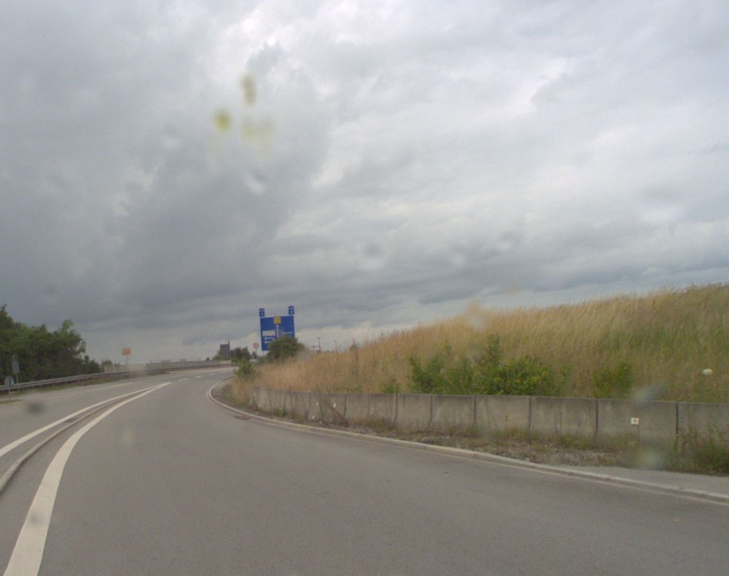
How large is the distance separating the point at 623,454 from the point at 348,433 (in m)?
5.37

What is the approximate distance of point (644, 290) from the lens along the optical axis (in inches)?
739

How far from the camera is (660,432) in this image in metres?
9.52

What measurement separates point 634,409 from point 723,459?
69.8 inches

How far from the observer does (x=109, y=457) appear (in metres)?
9.48

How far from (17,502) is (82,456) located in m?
3.74

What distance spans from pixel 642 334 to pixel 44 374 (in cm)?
4707

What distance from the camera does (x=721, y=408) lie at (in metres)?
9.27

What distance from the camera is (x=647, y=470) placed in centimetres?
794

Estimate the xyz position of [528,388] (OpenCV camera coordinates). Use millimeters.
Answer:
(2848, 1879, 11870)

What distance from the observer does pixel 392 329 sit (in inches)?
995

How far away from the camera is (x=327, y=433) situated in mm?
12822

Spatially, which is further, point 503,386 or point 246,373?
point 246,373

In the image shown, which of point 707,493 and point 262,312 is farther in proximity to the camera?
point 262,312

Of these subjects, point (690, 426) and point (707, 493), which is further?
point (690, 426)

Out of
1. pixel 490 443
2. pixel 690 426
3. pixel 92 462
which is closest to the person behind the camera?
pixel 690 426

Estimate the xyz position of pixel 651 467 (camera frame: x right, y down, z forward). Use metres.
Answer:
(3.37, 2.22, 8.11)

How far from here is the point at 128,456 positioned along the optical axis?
962cm

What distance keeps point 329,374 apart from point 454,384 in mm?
8427

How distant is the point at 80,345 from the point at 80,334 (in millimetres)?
1273

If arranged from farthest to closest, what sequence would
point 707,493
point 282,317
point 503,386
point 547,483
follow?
1. point 282,317
2. point 503,386
3. point 547,483
4. point 707,493

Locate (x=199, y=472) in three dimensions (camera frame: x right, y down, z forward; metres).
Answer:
(-2.35, 2.57, 7.97)

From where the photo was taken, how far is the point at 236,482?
7259 millimetres
